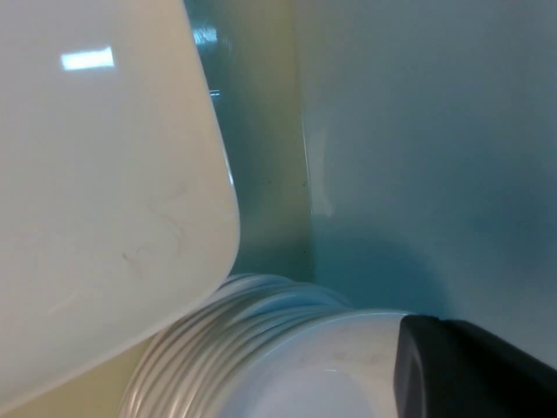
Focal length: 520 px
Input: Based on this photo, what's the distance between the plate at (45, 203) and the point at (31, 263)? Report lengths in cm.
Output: 2.2
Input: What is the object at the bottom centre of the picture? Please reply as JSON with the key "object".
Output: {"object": "a stack of round, pale dishes"}
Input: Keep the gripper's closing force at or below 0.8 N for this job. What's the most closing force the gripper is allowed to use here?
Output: 0.8 N
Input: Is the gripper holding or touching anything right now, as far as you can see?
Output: The dark tip at the lower right overlaps the edge of a pale round dish, but it's not clear whether it is actually touching or holding it.
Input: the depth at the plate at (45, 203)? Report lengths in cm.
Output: 18.0
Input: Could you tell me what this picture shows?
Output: It is a close-up of a pile of pale round dishes beside a large, smooth, cream-coloured item with a rounded corner, with a bluish-grey surface behind them and a dark gripper tip at the lower right.
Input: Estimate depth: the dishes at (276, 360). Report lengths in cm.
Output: 18.1
